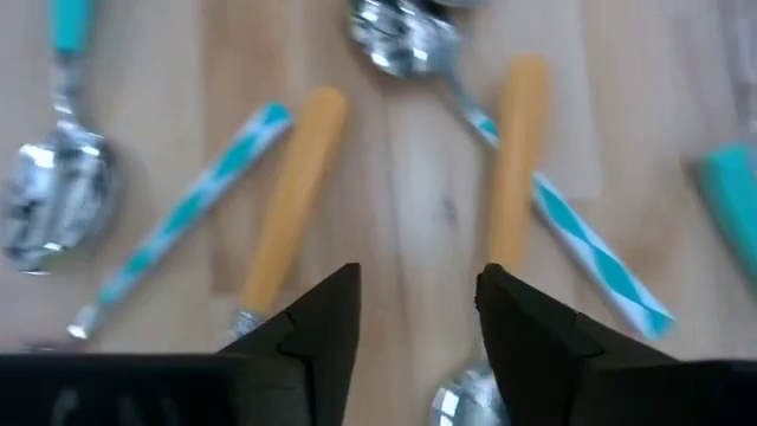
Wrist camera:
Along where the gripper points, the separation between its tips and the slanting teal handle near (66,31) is 3 inches.
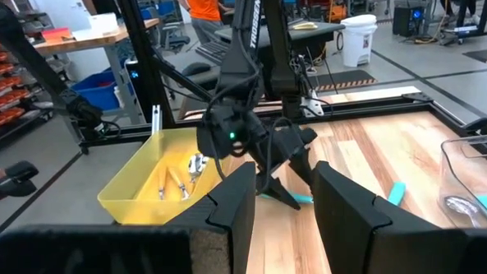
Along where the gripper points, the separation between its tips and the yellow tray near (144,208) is 12 inches.
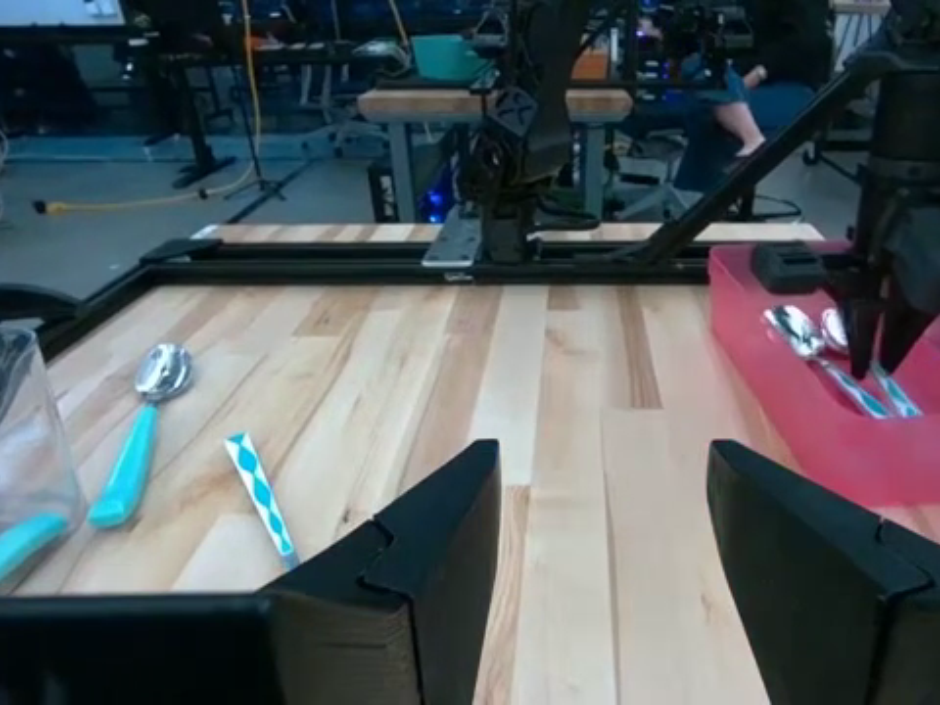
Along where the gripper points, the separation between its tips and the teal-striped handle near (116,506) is 8 inches.
